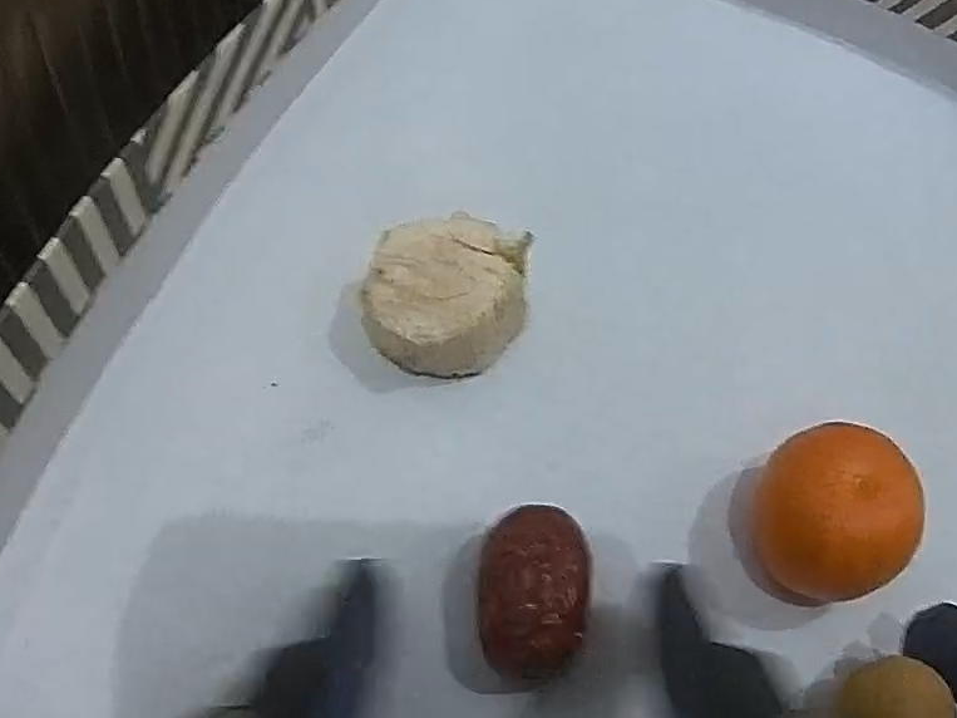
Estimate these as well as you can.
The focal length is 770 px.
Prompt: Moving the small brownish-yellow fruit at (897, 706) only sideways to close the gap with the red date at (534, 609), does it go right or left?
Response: left

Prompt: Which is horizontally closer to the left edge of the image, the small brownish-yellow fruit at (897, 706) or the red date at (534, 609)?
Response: the red date

